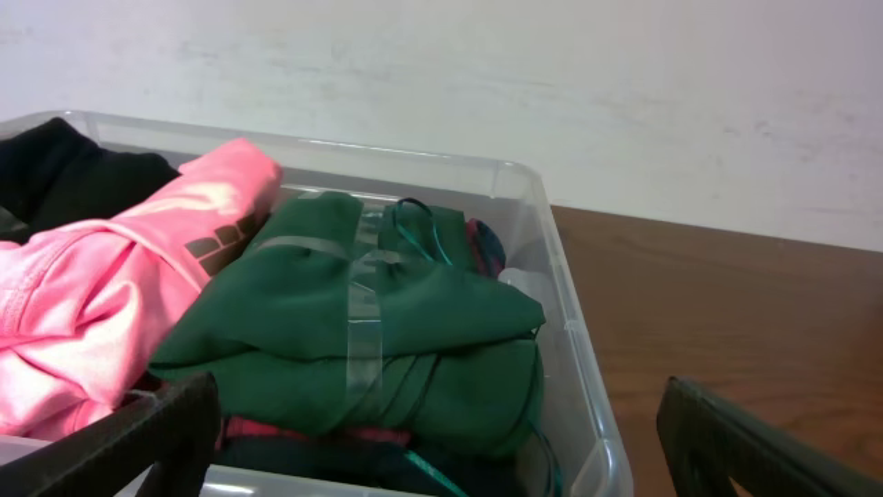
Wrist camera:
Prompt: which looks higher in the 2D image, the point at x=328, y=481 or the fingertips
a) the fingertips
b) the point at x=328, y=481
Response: a

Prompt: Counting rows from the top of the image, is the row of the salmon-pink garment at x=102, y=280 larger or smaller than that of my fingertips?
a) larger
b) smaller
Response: b

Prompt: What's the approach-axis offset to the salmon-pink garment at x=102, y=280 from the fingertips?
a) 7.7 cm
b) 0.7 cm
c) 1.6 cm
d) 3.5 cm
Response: a

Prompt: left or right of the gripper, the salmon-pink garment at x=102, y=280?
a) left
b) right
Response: a

